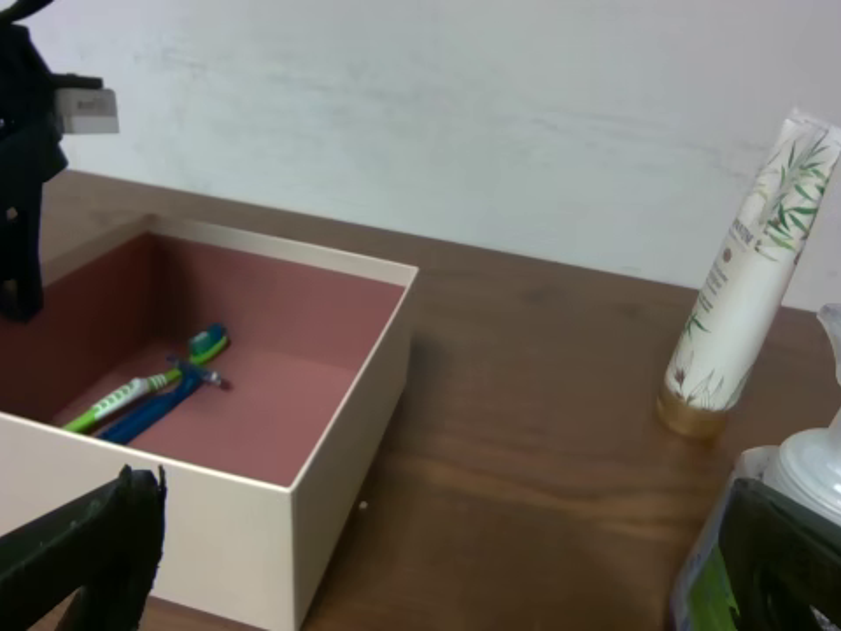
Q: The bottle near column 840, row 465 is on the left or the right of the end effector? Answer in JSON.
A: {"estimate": "right"}
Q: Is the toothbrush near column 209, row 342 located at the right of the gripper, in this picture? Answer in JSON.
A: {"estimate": false}
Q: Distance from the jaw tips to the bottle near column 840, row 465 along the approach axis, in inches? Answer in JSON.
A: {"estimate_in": 3.0}
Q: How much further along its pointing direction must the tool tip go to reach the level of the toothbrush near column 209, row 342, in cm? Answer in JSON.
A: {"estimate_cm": 27.1}
